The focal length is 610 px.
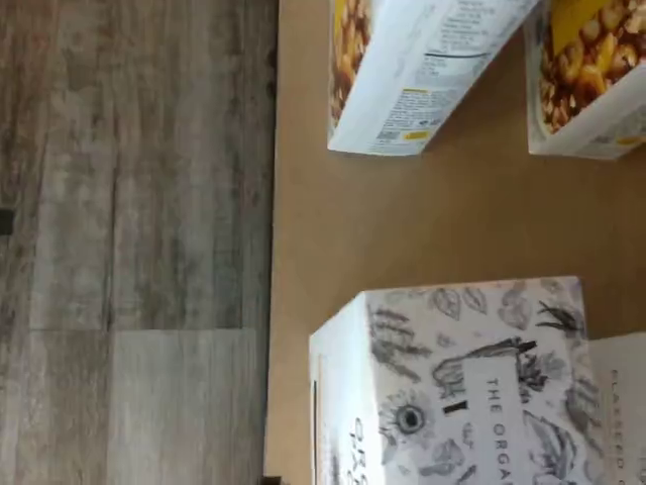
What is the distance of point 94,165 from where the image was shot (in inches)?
16.60

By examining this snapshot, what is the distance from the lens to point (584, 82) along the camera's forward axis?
317 mm

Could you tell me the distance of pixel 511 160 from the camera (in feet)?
1.25

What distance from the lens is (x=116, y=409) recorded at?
390 millimetres

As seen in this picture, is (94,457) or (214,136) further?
(214,136)

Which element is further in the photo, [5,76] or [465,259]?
[5,76]

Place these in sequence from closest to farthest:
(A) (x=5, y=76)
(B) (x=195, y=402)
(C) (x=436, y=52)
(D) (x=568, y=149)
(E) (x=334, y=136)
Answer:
(C) (x=436, y=52)
(E) (x=334, y=136)
(D) (x=568, y=149)
(B) (x=195, y=402)
(A) (x=5, y=76)

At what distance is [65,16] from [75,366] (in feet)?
0.82

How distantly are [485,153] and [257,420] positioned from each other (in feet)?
0.74

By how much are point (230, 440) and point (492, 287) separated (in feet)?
0.90

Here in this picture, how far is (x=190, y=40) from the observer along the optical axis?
0.45 meters

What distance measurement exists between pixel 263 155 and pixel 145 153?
0.270 feet

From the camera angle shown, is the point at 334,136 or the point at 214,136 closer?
the point at 334,136

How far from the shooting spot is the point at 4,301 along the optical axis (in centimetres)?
39.4

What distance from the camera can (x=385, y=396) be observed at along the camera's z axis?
162mm

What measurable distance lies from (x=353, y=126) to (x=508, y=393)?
0.20 meters

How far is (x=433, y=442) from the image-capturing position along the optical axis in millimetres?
158

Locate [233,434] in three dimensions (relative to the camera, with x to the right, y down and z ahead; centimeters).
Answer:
(-6.4, 11.8, 39.6)

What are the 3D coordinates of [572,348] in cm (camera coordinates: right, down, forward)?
(6.6, 2.6, 16.8)

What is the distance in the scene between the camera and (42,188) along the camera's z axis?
413mm

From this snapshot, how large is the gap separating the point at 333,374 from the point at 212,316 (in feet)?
0.64

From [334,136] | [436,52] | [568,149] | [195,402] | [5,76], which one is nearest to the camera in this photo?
[436,52]

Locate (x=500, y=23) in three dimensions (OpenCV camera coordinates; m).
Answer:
(0.064, -0.087, 0.233)
